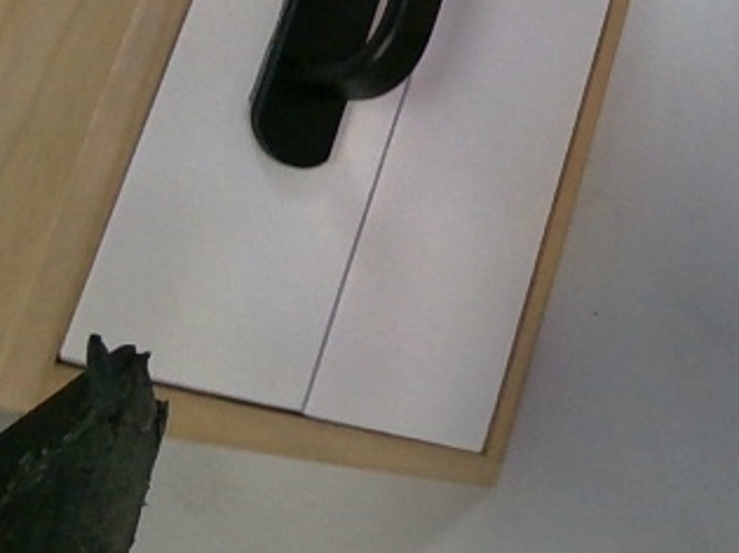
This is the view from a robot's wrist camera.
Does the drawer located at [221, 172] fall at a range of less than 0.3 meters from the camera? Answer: yes
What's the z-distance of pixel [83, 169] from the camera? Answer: ~207 millimeters
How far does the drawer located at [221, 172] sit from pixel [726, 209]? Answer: ~193 millimeters
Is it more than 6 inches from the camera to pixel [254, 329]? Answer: yes
